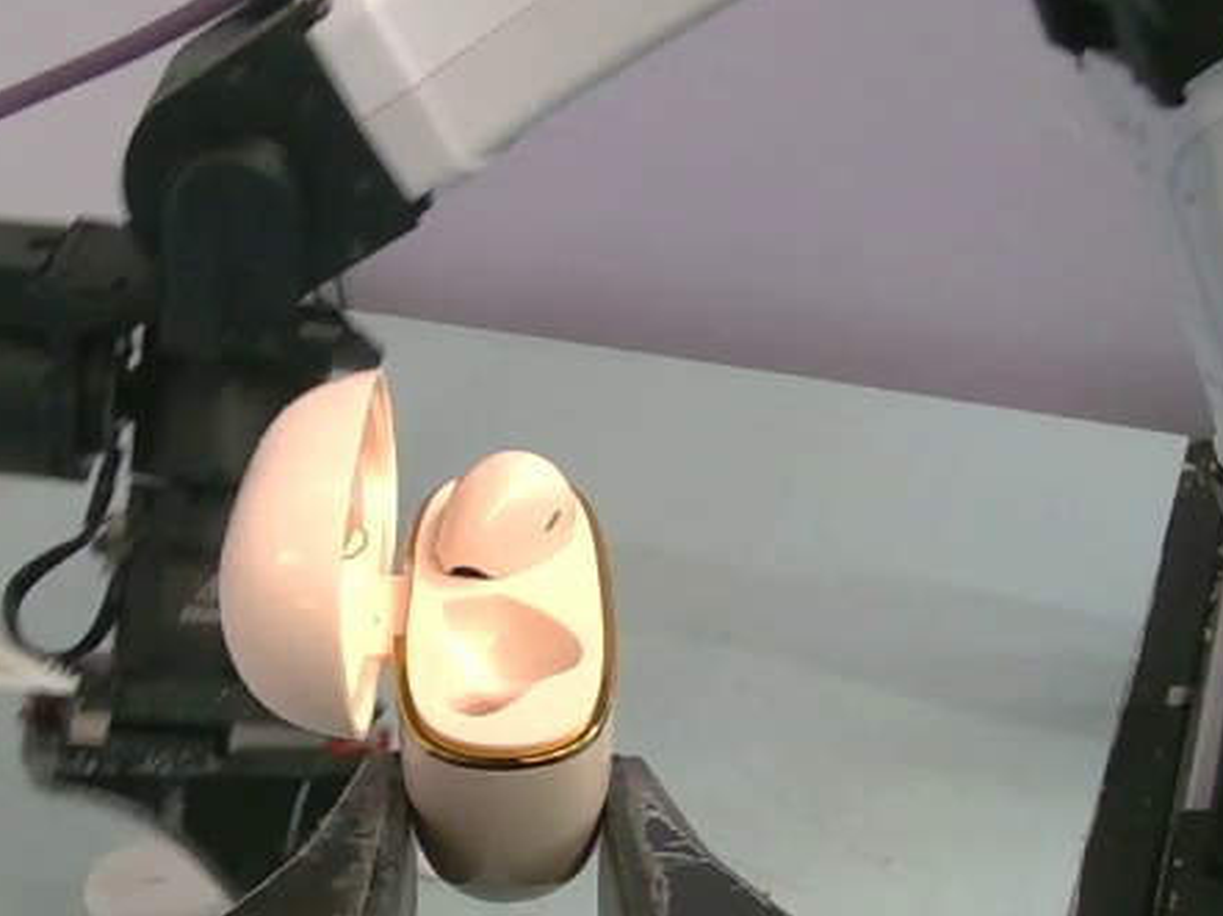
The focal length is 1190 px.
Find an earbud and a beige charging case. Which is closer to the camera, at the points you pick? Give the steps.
Earbud: at (510, 513), depth ≈ 13.1 cm
Beige charging case: at (347, 604), depth ≈ 10.9 cm
Depths: 10.9 < 13.1
Answer: beige charging case
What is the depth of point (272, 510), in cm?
11.2
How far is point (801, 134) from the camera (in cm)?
78.4
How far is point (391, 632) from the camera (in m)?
0.124
